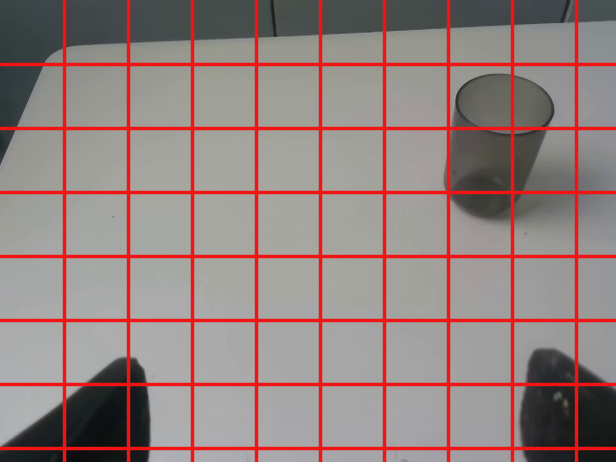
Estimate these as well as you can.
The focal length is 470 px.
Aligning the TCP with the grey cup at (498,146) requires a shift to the right.
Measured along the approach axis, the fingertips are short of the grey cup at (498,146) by 0.285 m.
